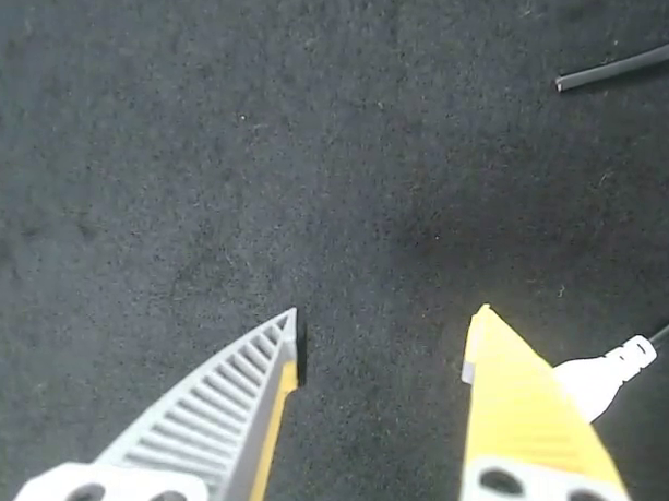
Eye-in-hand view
Operator: i need the depth for the spot at pixel <444, 470>
In cm, please.
Robot: ~18.6 cm
Operator: In the actual world, the spot at pixel <38, 131> is how far from the spot at pixel <498, 286> (cm)?
Robot: ~16.8 cm
Operator: what depth is the spot at pixel <117, 327> at
In cm, please.
Robot: ~18.3 cm
Operator: Is it more than 30 cm from the camera to the spot at pixel <498, 286>? (Y/N)
Robot: N
Operator: What's the distance to the spot at pixel <246, 81> from the camera position (cm)?
Robot: ~16.4 cm
Operator: So how far is the spot at pixel <516, 37> from the spot at pixel <117, 327> (cm)?
Robot: ~16.9 cm
